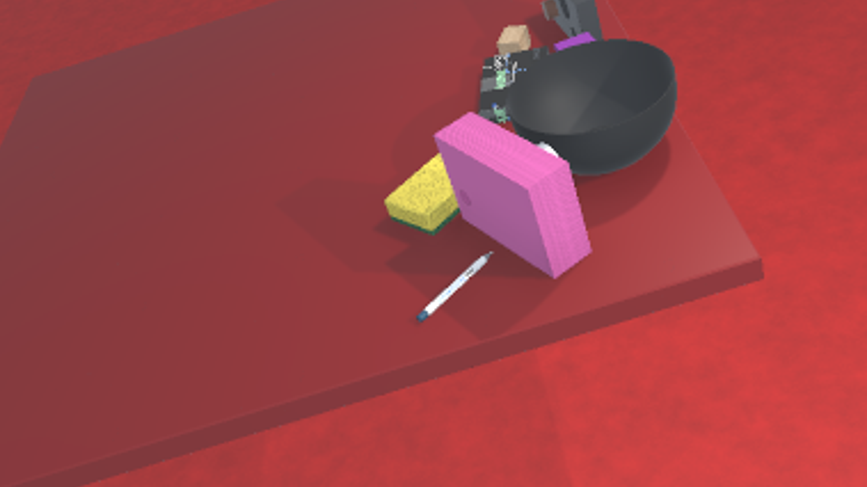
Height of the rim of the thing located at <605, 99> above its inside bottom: 8 cm
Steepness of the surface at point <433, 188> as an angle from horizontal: 1 deg
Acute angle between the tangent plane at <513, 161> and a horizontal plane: 0 deg
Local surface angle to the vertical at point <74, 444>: 90 deg
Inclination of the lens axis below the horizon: 37 deg
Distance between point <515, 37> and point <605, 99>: 21 cm
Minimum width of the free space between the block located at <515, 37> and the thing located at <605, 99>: 17 cm
